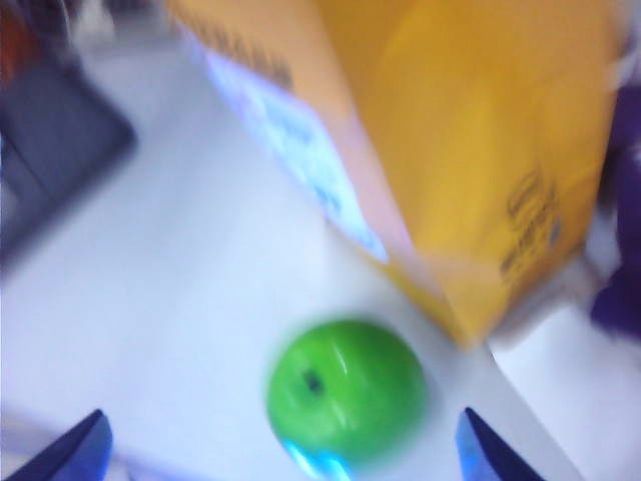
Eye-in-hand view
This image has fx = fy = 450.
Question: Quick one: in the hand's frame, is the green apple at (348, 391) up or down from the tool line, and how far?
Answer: 0.087 meters down.

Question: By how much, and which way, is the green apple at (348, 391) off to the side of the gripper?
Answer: 0.017 meters to the right.

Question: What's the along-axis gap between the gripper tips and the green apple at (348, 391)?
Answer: 0.080 meters.

